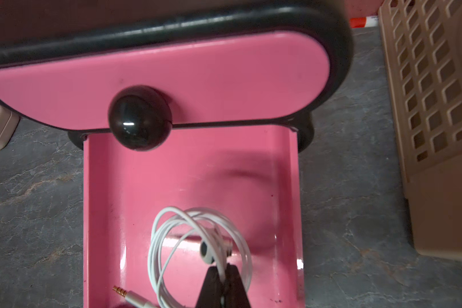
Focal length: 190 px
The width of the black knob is 29mm.
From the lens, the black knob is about 89mm away.
